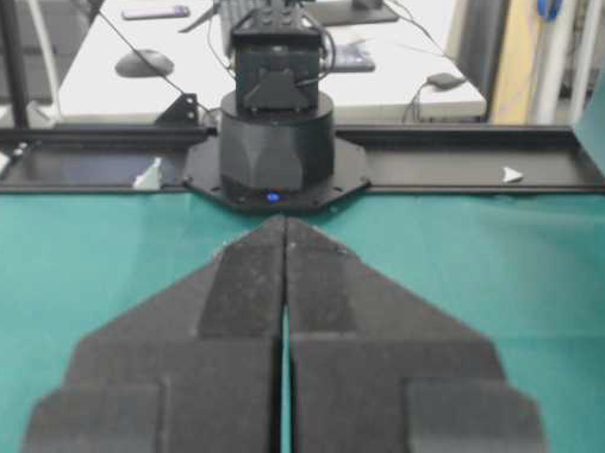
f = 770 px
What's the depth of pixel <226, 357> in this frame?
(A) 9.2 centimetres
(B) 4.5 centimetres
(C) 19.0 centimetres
(A) 9.2 centimetres
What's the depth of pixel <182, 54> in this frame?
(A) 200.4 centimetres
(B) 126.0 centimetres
(B) 126.0 centimetres
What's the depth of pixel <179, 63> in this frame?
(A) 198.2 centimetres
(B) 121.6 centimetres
(B) 121.6 centimetres
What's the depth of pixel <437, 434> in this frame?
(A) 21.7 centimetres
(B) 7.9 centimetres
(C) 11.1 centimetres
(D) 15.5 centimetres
(B) 7.9 centimetres
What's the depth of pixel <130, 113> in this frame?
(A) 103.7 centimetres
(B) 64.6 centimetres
(A) 103.7 centimetres
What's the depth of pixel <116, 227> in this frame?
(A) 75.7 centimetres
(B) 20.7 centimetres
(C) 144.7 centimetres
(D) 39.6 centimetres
(A) 75.7 centimetres
